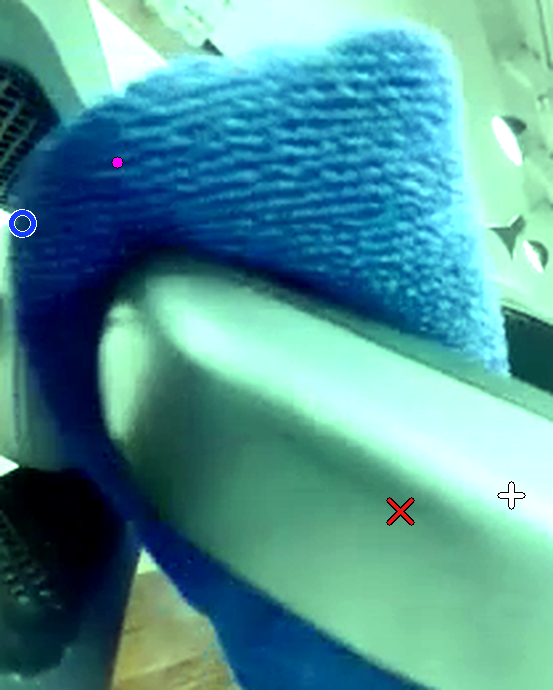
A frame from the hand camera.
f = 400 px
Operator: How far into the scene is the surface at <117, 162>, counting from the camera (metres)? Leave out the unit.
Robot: 0.051
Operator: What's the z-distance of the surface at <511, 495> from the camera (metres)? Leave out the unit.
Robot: 0.037
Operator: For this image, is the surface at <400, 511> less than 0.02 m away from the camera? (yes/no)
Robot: no
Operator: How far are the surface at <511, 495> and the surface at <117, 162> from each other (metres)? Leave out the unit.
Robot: 0.064
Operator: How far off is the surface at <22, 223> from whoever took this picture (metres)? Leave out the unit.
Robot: 0.056
